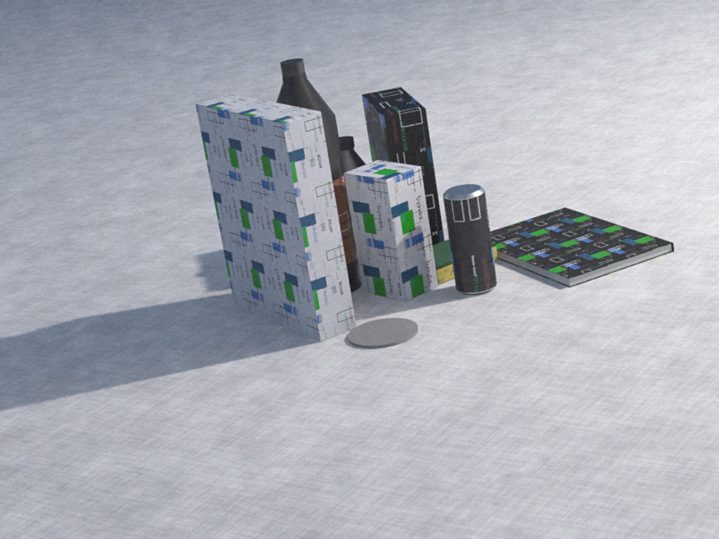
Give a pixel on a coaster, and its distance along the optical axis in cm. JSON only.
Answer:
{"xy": [383, 333], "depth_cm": 186.9}

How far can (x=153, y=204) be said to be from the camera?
2.595 metres

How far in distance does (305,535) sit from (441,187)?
1083mm

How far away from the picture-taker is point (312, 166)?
72.01 inches

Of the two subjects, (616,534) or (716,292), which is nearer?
(616,534)

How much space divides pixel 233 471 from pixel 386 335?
1.142 feet

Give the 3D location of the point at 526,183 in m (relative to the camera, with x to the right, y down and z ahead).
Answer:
(0.258, -0.134, 2.383)

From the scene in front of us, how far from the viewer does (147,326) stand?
2032 mm

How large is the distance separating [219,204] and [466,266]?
0.331 meters

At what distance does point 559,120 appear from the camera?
270.4 cm

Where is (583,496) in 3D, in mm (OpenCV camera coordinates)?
(207, 210, 1420)

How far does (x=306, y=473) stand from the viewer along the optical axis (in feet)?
5.093

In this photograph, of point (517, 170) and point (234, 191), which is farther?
point (517, 170)

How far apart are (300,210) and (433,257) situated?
23.6 centimetres

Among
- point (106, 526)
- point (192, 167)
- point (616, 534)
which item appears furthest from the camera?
point (192, 167)

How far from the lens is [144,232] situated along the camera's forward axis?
96.34 inches

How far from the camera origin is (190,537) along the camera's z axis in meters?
1.463

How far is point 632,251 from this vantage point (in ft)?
6.506
